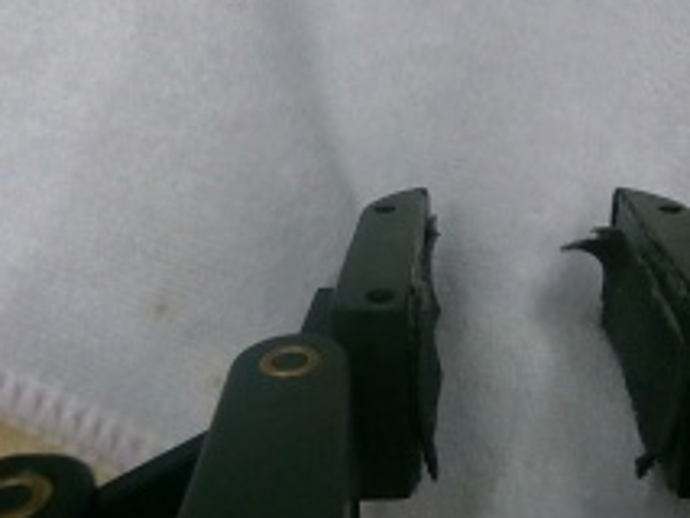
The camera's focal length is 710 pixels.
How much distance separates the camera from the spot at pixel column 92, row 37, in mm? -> 143
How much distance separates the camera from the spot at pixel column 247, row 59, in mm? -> 138
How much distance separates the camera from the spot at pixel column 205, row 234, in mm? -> 127
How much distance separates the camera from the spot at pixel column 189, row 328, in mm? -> 122
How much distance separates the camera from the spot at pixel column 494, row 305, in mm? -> 106
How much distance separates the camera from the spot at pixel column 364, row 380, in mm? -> 78
